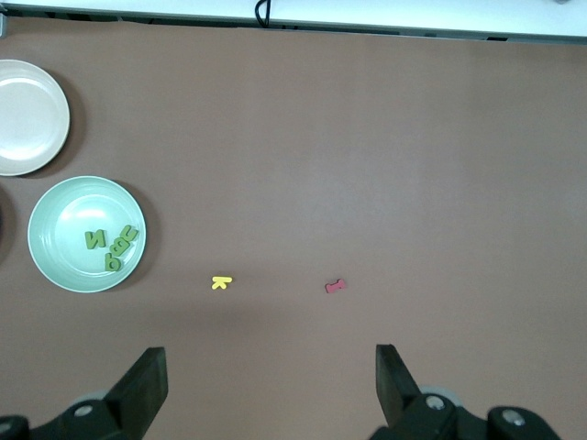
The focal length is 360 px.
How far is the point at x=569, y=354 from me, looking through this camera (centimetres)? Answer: 63.5 centimetres
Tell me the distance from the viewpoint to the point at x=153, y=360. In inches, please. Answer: 5.3 inches
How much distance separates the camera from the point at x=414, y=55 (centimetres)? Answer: 63.8 centimetres
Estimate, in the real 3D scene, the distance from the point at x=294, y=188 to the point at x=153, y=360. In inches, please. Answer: 20.1 inches
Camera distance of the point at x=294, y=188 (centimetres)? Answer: 63.0 centimetres
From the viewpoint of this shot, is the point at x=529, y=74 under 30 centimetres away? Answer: No
